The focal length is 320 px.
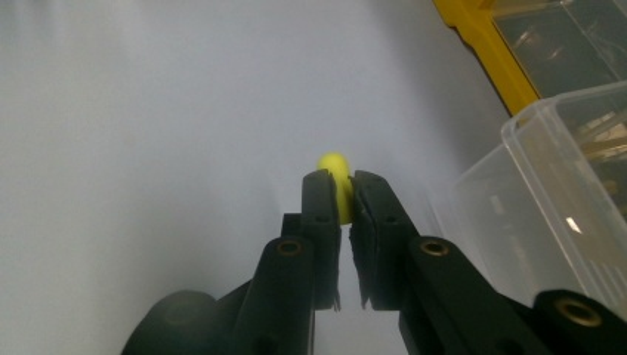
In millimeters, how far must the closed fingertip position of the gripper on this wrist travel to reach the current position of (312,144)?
104

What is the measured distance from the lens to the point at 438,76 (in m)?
0.24

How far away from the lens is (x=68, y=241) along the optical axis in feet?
0.58

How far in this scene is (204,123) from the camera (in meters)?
0.21

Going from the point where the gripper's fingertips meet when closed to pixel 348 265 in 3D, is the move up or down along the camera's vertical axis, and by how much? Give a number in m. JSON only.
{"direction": "down", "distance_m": 0.044}

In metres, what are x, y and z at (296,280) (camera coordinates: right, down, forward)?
(-0.003, 0.020, 0.061)

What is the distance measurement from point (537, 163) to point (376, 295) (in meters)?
0.08

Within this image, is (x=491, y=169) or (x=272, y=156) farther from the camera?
(x=272, y=156)

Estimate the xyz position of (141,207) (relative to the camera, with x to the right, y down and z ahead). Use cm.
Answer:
(-10.1, 1.8, 18.8)

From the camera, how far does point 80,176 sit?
192mm

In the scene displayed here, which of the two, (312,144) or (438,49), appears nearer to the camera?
(312,144)

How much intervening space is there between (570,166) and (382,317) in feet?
0.39

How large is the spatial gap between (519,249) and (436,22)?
0.19m

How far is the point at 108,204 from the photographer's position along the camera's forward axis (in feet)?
0.61

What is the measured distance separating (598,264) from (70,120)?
0.892 ft

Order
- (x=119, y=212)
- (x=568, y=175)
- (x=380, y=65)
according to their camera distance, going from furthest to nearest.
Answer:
(x=380, y=65), (x=119, y=212), (x=568, y=175)

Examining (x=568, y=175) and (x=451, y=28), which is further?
(x=451, y=28)

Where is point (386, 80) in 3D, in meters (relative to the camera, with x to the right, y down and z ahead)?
(0.054, -0.071, 0.235)

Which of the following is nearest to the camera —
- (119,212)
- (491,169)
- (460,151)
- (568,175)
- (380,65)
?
(568,175)

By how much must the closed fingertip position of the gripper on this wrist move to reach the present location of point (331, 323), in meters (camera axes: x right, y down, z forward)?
(0.001, 0.072, 0.060)

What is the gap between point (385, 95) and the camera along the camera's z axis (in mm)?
230

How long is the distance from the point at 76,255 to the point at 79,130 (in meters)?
0.08

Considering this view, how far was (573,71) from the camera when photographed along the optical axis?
204 millimetres

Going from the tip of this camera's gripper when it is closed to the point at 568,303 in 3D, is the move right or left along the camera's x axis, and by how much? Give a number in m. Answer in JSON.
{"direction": "right", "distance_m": 0.035}

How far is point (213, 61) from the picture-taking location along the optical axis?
9.13 inches

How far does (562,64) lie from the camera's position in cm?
20.7
